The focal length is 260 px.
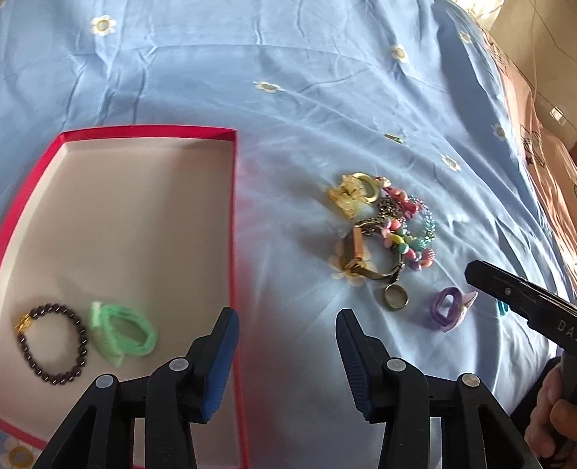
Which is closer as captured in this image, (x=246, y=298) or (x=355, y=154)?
(x=246, y=298)

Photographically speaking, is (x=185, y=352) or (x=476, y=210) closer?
(x=185, y=352)

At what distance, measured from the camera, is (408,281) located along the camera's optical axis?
21.7 cm

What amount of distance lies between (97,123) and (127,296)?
0.935 ft

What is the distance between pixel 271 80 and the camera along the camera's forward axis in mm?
386

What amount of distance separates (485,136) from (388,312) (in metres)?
0.596

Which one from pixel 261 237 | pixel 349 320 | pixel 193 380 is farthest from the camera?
pixel 261 237

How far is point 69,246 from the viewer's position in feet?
0.530

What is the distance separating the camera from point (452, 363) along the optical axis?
6.60 inches

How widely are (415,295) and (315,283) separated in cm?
9.5

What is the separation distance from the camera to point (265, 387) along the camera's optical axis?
0.460 ft

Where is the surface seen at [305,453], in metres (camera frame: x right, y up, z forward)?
(0.010, -0.128, 0.115)

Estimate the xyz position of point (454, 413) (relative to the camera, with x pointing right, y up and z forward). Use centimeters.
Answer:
(5.0, -5.2, 5.3)

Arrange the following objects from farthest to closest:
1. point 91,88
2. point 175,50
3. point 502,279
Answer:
point 175,50, point 91,88, point 502,279

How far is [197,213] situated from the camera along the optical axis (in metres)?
0.212

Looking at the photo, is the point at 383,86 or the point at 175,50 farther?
the point at 383,86

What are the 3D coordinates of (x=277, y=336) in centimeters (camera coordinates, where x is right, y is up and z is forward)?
(-0.7, -6.7, 16.3)

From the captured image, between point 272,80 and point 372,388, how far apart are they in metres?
0.445

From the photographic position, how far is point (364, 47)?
436 millimetres

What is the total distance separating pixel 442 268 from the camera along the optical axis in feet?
0.772

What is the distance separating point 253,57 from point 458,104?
19.92 inches

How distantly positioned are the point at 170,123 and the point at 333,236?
0.232 metres

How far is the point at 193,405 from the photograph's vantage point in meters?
0.060
